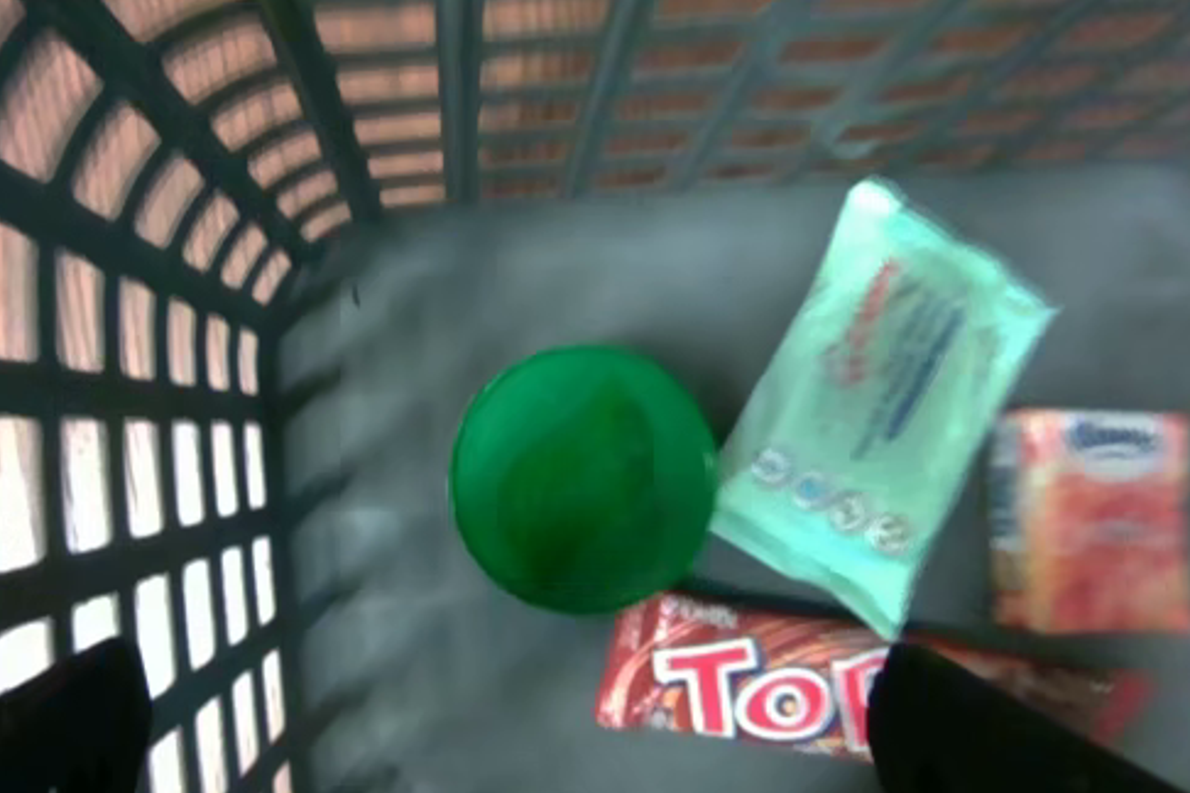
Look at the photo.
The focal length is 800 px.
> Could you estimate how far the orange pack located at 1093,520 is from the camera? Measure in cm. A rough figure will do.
26 centimeters
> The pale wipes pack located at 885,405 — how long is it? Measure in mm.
128 millimeters
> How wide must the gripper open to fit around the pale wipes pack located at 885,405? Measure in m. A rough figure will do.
0.07 meters
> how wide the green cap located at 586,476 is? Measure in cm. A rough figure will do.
6 centimeters
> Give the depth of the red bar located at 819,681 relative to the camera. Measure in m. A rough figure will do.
0.26 meters
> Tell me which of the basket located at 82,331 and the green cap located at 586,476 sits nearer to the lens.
the basket
